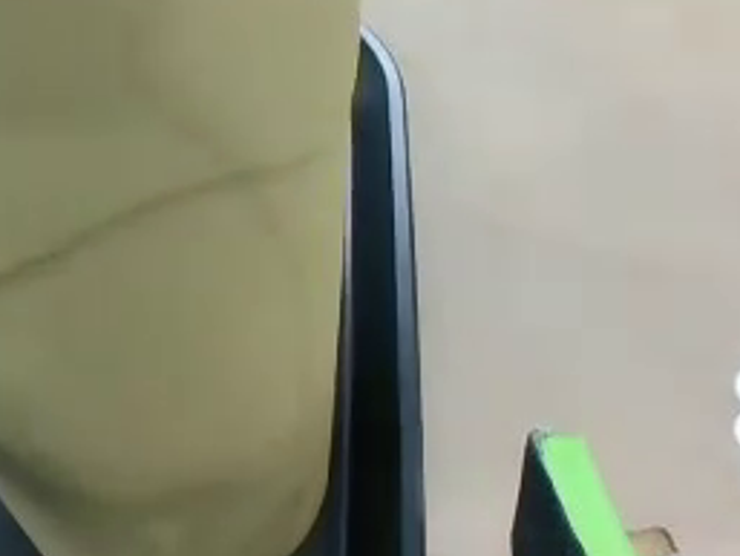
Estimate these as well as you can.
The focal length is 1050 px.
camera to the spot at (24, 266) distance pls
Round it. 4 in
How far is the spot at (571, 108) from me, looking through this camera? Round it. 11 in
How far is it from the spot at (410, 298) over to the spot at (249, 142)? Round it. 5 in
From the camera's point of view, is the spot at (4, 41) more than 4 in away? No
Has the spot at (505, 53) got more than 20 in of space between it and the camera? No
